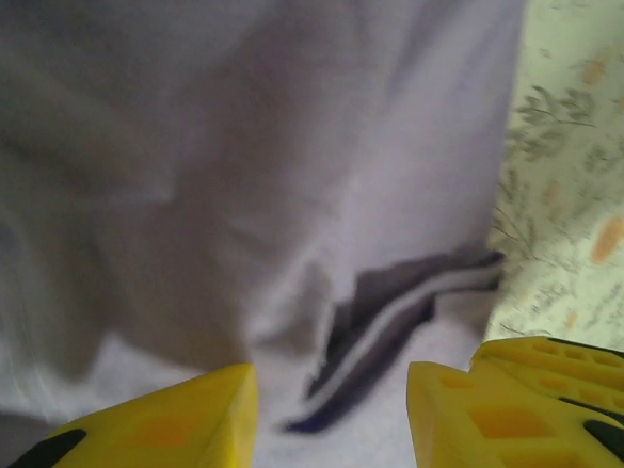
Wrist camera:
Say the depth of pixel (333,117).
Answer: 12.5 centimeters
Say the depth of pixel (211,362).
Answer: 12.4 centimeters
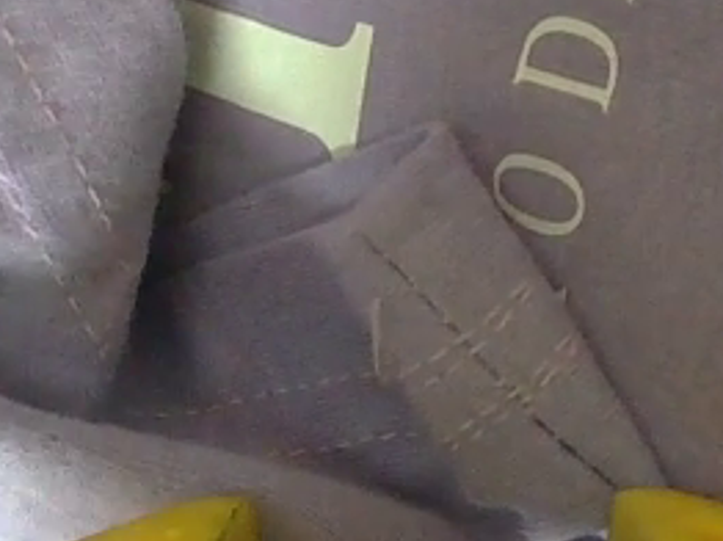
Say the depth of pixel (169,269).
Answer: 12.0 centimeters
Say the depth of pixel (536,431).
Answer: 10.0 centimeters
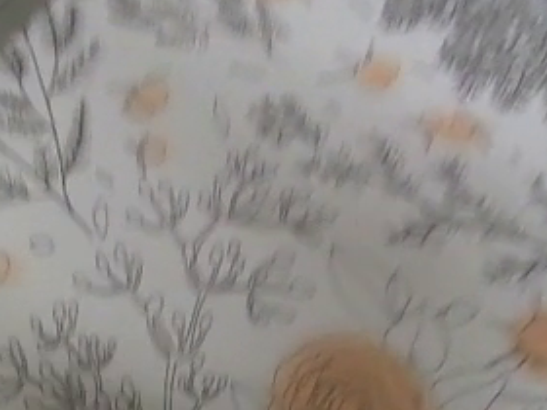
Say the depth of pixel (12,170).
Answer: 20.9 centimeters
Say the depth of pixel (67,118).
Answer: 22.0 centimeters
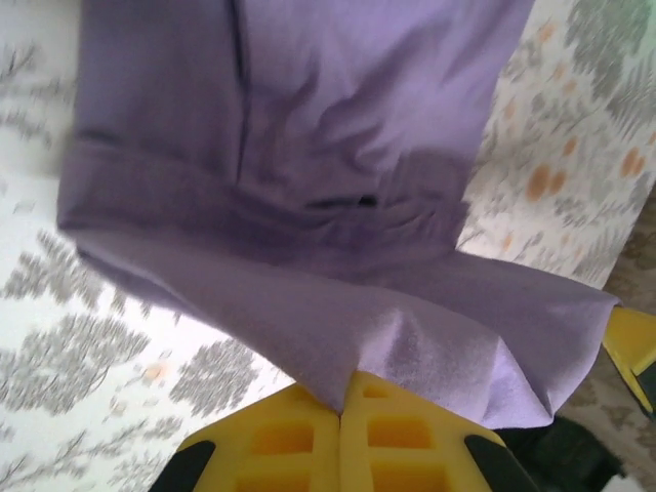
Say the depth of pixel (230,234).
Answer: 21.9 centimeters
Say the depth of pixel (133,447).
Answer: 24.7 centimeters
